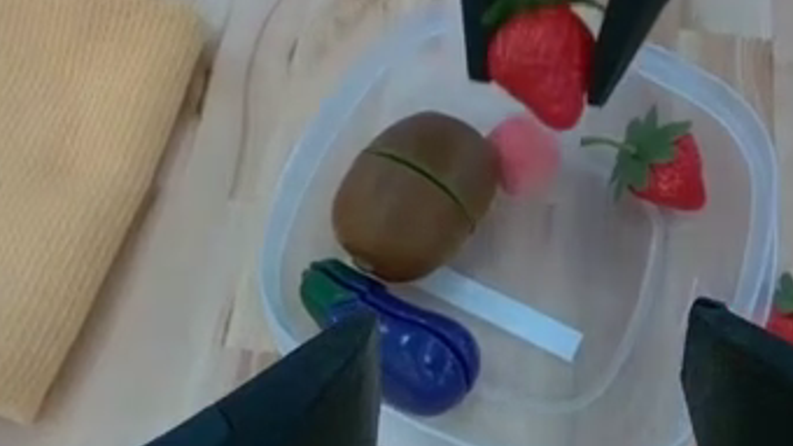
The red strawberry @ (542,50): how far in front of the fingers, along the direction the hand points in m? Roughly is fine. 0.12 m ahead.
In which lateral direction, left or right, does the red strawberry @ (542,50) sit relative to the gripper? Right for the red strawberry @ (542,50).
